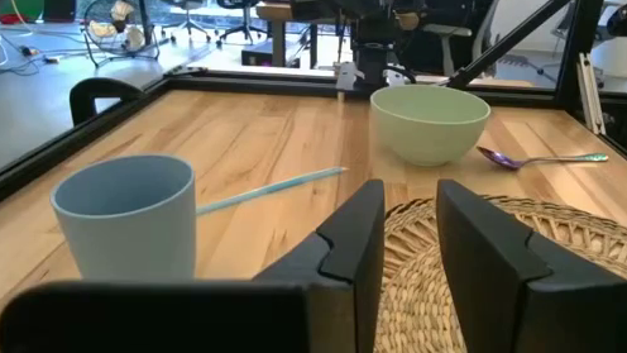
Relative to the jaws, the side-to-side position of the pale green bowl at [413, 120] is 3.3 centimeters right.
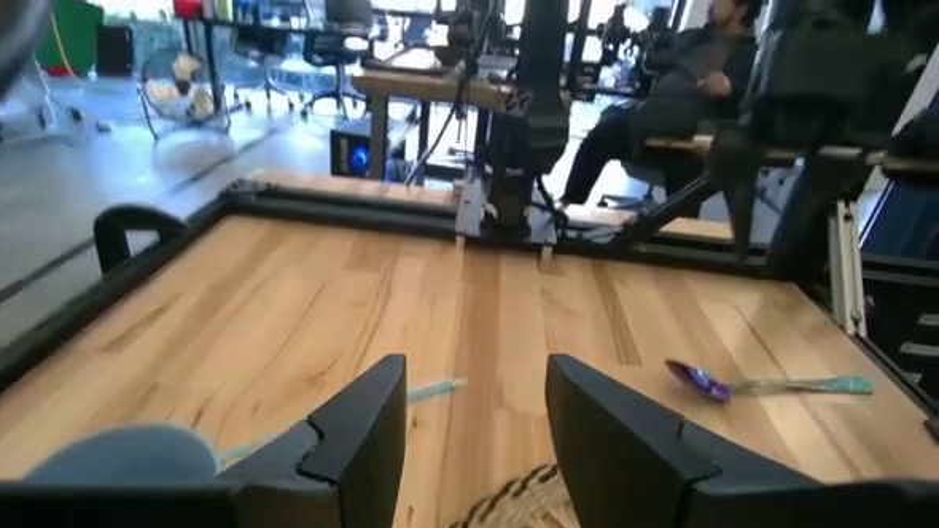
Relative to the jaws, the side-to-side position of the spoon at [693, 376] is 21.3 centimeters right.
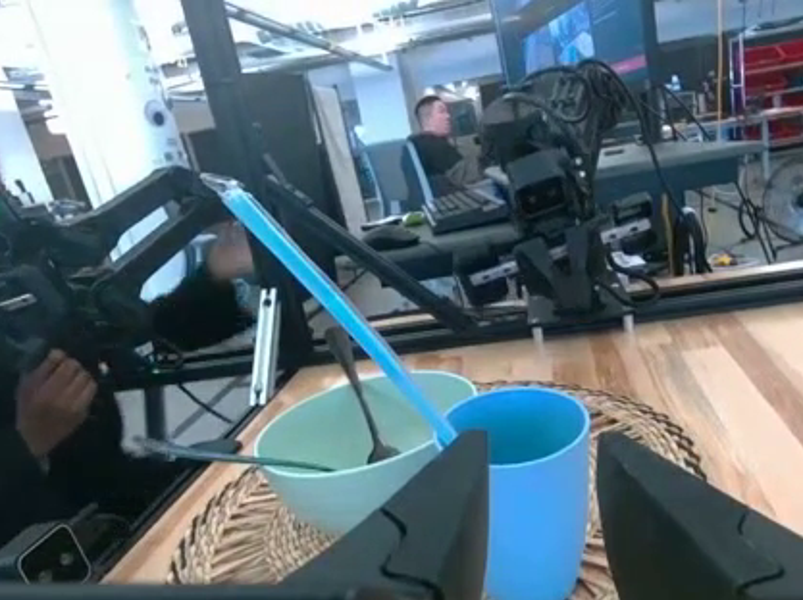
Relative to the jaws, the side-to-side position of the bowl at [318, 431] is 13.2 centimeters left.
